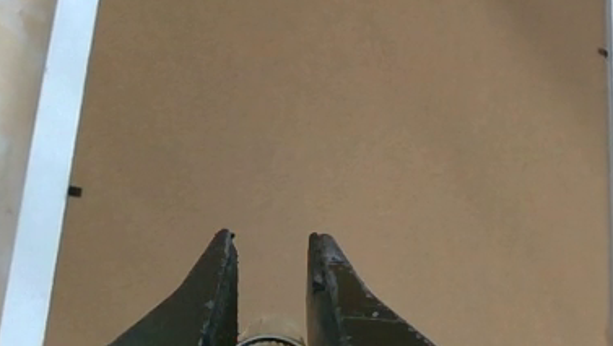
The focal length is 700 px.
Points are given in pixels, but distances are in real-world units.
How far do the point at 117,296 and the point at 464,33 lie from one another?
25.0 cm

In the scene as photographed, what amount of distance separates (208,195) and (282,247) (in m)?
0.045

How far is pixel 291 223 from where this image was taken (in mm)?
359

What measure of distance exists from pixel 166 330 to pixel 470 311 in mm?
309

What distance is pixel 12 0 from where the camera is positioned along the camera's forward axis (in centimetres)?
32.4

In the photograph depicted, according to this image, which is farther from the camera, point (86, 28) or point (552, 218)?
point (552, 218)

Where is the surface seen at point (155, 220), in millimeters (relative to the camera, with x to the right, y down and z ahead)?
(-72, 22, 332)

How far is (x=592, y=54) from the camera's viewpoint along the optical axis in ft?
1.534

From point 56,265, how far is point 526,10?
12.56 inches

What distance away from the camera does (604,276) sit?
1.419 feet

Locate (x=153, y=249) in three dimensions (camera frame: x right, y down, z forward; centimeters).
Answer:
(-7.2, 3.6, 32.9)

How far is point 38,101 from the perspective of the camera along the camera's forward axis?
1.053 ft

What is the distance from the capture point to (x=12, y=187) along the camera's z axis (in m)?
0.310

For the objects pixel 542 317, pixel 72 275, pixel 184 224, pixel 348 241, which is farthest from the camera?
pixel 542 317

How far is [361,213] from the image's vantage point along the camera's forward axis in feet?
1.227

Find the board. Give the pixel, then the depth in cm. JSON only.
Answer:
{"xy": [339, 31], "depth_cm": 38.8}

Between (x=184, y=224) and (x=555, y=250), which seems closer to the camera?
(x=184, y=224)

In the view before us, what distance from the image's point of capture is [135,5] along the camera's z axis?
345 mm
